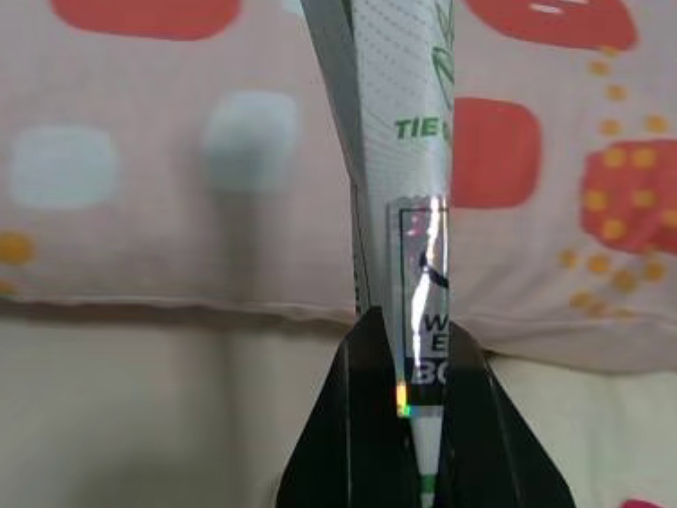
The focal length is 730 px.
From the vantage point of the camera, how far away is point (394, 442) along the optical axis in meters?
0.072

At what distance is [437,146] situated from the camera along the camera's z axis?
0.227ft

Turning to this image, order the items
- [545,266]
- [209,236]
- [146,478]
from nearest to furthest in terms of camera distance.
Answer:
1. [209,236]
2. [545,266]
3. [146,478]

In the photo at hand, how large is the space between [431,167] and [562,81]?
0.265 metres

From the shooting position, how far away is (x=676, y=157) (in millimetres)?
304

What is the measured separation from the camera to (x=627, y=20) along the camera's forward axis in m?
0.343

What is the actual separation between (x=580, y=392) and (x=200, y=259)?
0.208 m

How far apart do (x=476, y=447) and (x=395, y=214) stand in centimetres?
2.5

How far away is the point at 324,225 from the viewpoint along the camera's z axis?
27.8 centimetres

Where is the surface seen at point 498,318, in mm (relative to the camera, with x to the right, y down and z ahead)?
(72, 28, 311)

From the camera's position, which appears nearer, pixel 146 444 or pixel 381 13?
pixel 381 13

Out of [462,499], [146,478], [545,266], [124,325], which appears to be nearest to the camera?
[462,499]

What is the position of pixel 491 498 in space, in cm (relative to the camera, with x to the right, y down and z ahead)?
(1.5, 2.3, 6.8)

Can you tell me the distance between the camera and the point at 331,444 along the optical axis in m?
0.073

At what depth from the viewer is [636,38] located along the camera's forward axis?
1.101 feet

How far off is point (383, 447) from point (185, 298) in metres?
0.235

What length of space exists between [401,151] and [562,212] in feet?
0.798

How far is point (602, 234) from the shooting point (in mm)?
299

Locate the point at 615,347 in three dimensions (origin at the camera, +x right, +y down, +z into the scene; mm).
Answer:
(131, 44, 331)

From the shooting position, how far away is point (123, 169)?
26.6cm

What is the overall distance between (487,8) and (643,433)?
228mm

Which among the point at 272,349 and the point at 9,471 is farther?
the point at 272,349
